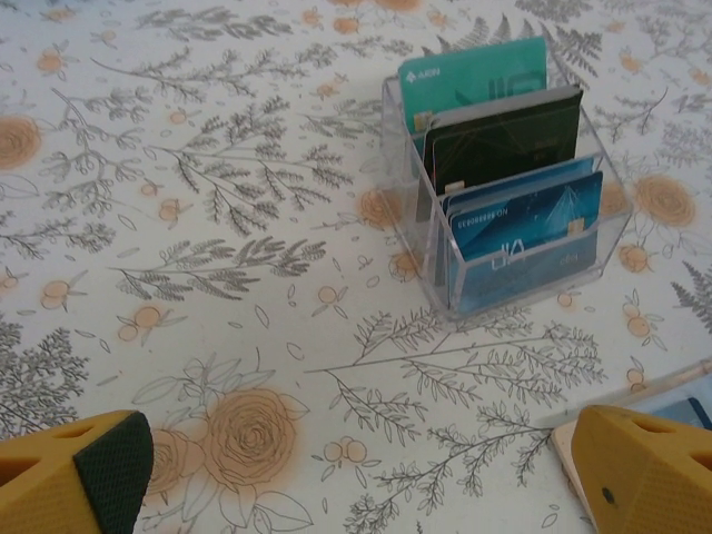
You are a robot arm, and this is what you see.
Operator: what's the in-plane offset to the card at x=441, y=82 from the tool tip's line
(A) 4.1 cm to the left, then 6.2 cm down
(B) 4.1 cm to the right, then 6.2 cm down
(C) 4.1 cm to the right, then 6.2 cm up
(D) 4.1 cm to the left, then 6.2 cm up
Robot: C
Operator: How far away along the pointing direction is the card at x=441, y=82 from the gripper fingertips?
(A) 16.8 cm
(B) 50.7 cm
(C) 35.1 cm
(D) 24.2 cm
Robot: A
